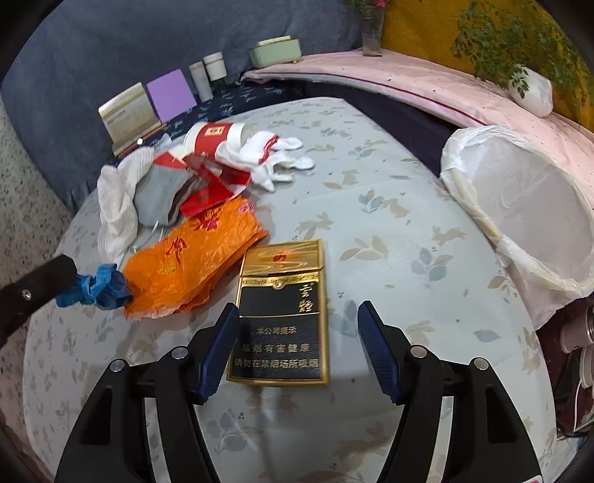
[request] Out of the spot at (x=368, y=392) and the spot at (x=189, y=171), which is closer in? Reply in plain English.
[reply] The spot at (x=368, y=392) is closer to the camera.
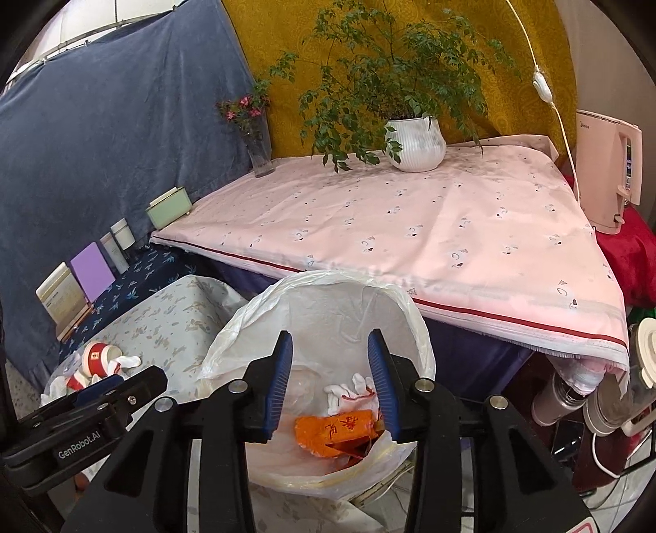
[request] Out of the spot at (x=267, y=147) and the spot at (x=455, y=142), which is closer in? Reply in plain English.
[reply] The spot at (x=455, y=142) is closer to the camera.
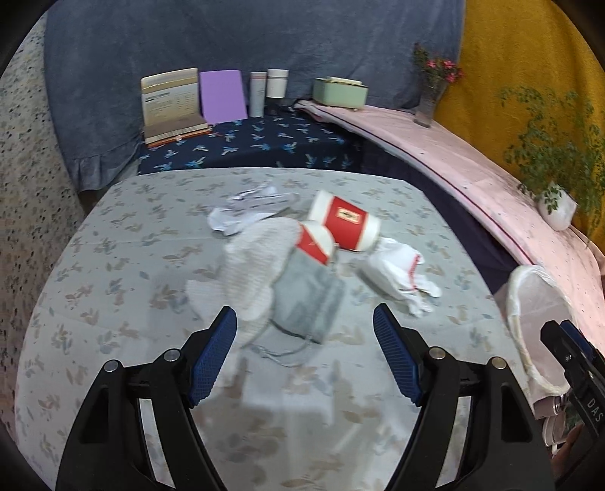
[request] Out of the spot at (x=385, y=284) and the spot at (x=180, y=66), which is closer in? Reply in plain English.
[reply] The spot at (x=385, y=284) is closer to the camera.
